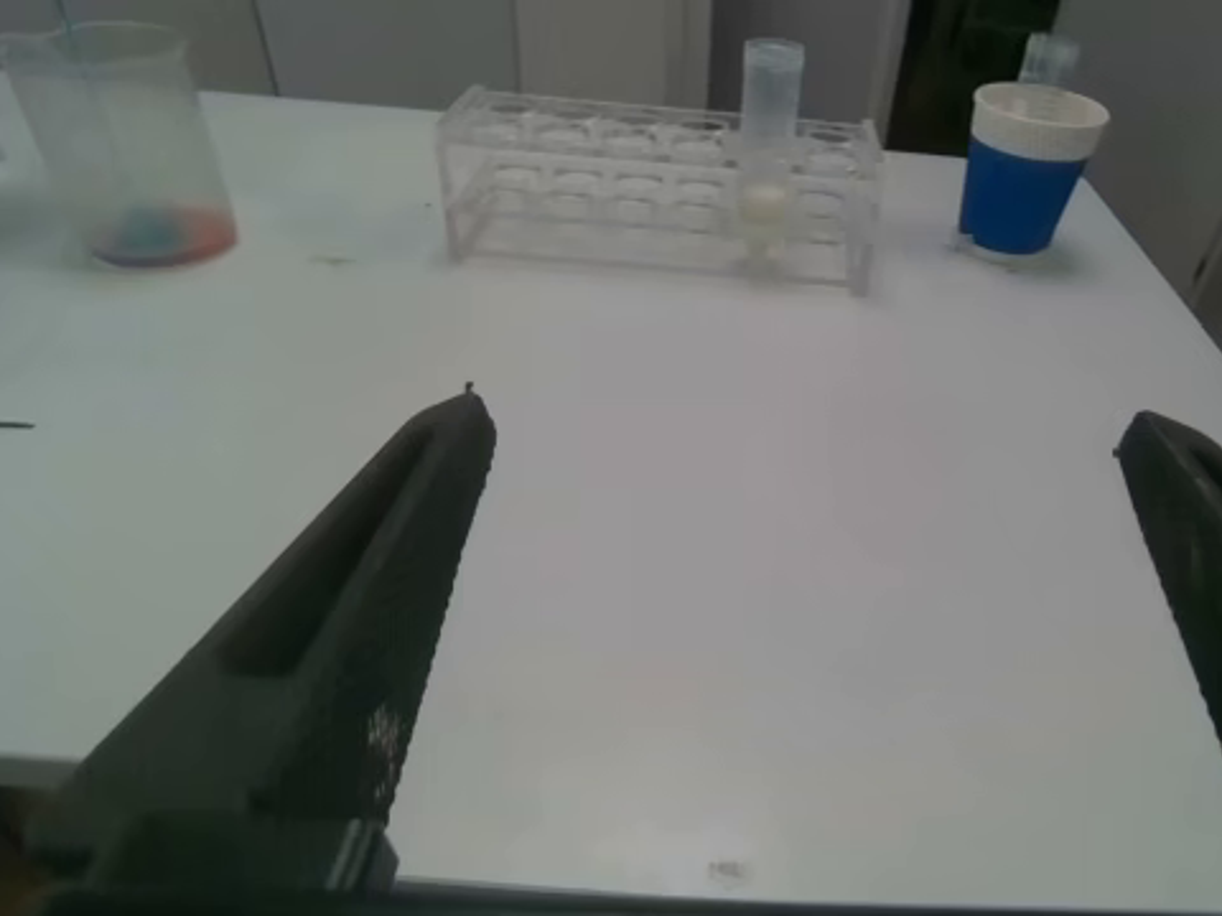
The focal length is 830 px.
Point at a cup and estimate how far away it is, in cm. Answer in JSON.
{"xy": [1039, 123], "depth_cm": 45.4}
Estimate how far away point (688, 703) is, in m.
0.260
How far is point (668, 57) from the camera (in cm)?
102.7
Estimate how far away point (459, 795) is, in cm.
23.3
